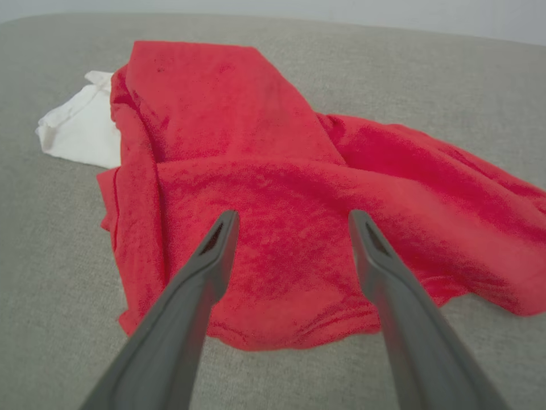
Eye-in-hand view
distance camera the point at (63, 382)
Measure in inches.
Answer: ~6.8 in
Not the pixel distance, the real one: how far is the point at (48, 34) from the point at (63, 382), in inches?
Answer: ~19.6 in
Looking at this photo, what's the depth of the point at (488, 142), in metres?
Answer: ~0.214 m
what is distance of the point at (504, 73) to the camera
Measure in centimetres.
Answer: ~26.9 cm
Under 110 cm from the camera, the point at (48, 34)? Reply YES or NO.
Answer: YES
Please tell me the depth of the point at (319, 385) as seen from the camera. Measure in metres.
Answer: ~0.152 m
